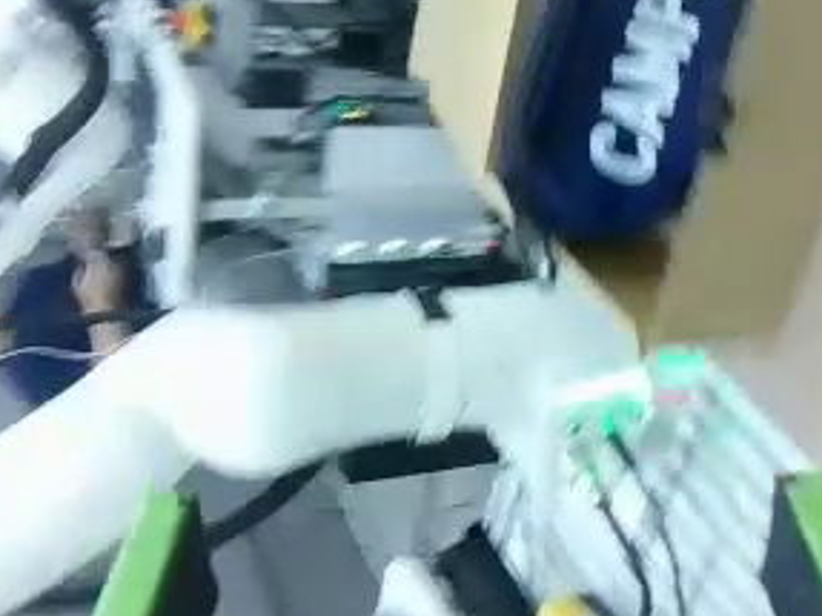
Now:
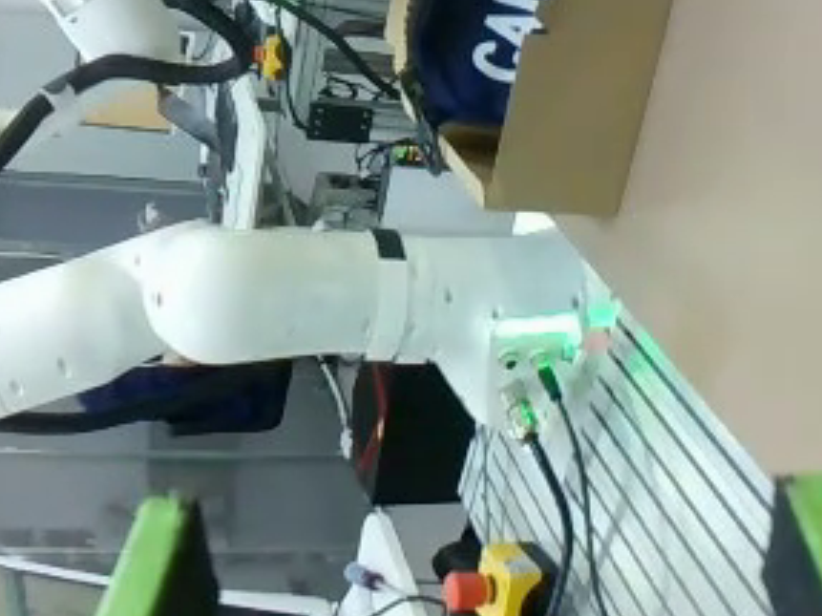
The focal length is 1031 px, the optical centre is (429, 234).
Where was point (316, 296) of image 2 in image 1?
[365, 388]
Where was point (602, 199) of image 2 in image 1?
[760, 319]
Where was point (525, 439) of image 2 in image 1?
[595, 507]
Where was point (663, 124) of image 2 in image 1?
out of view
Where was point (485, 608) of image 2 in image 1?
out of view
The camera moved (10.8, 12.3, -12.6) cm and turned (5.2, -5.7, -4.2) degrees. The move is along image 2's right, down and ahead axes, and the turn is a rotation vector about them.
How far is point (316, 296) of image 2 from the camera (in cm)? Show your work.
In image 1: (365, 388)
Lens distortion: small
Corrected for the turn = (365, 388) rotated by (-5.2, 5.7, 4.2) degrees = (453, 483)
Shift in y = 483 − 296 = 187 px
Pixels from centre = 483 − 234 = 249 px
Depth = (focal length × move down − pixels from centre × move ahead) / shift = (1031 × 12.3 − 249 × (-12.6)) / 187 = (12681.3 − (-3137.4)) / 187 = 15818.7 / 187 = 84.6 cm
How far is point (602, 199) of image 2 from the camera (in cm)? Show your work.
In image 1: (760, 319)
Lens distortion: too large to triangulate
Depth by eye ≈ 59.5 cm
